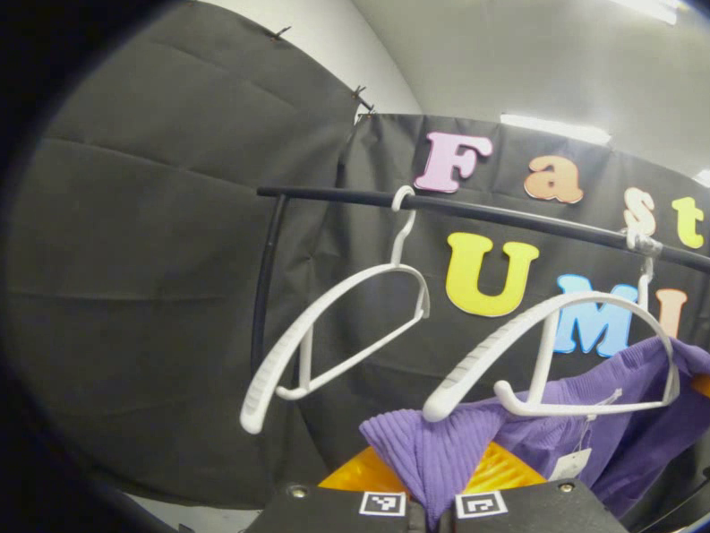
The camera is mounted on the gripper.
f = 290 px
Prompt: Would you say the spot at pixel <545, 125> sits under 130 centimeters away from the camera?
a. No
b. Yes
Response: a

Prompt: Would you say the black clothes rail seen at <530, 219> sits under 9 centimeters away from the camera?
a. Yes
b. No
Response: b

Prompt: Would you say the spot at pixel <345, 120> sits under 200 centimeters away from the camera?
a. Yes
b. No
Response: a

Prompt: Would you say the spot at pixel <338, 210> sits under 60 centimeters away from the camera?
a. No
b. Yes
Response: a

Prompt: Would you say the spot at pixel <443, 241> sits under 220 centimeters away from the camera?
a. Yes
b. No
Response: a

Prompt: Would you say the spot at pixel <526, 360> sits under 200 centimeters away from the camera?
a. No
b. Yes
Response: b

